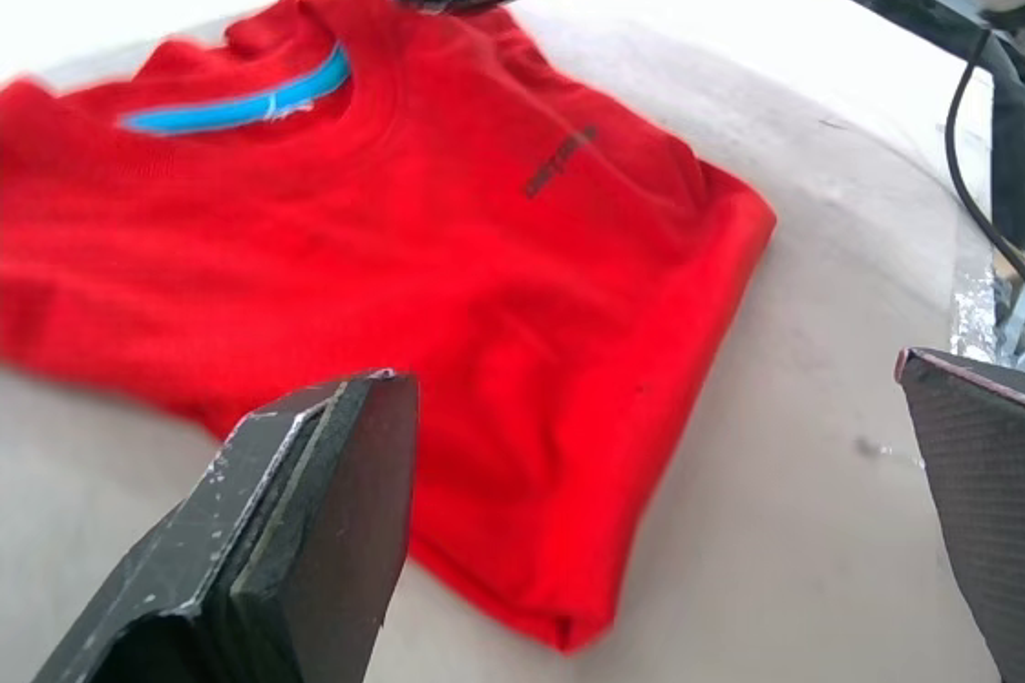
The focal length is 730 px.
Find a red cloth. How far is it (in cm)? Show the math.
Pixel: (472, 225)
Edges: (77, 92), (686, 414)
Size in the image = √((686 - 77)² + (414 - 92)²) = 689 px
Physical size ≈ 20.3 cm
Depth = focal length · physical size / size in the image = 730 · 20.3 / 689 = 21.5 cm
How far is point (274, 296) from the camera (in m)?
0.183
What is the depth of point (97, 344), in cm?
16.2
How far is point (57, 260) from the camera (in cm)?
17.1
